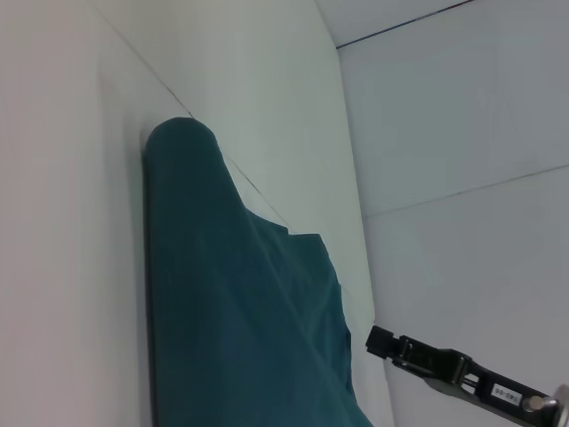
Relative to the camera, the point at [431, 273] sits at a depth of 95 centimetres.
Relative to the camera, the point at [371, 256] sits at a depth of 100 centimetres.
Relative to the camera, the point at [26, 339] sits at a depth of 25 centimetres.
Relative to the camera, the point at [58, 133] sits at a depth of 31 centimetres.
